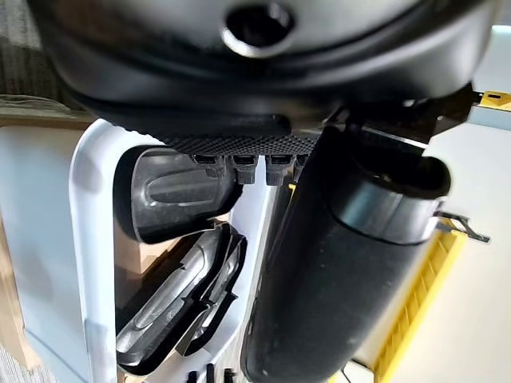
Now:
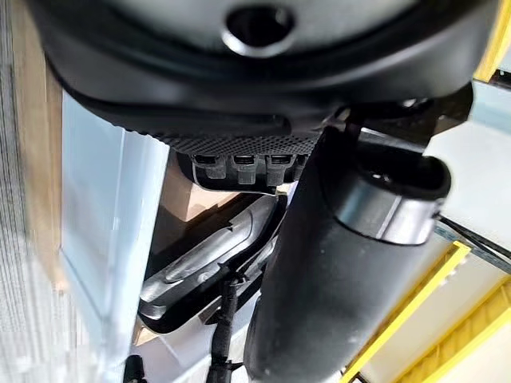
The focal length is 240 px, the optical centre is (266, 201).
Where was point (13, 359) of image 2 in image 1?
out of view
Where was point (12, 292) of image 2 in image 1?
out of view
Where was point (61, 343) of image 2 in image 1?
out of view
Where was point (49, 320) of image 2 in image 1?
out of view
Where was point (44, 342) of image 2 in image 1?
out of view
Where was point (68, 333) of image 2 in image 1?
out of view
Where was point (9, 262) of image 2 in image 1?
out of view
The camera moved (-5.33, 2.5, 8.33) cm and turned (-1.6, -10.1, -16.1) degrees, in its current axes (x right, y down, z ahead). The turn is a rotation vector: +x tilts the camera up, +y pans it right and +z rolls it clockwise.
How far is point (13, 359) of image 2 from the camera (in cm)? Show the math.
Same point in image 1: out of view, so can't triangulate
Depth by eye ≈ 68.2 cm
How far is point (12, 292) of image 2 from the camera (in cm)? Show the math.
Same point in image 1: out of view, so can't triangulate
Depth by eye ≈ 58.6 cm
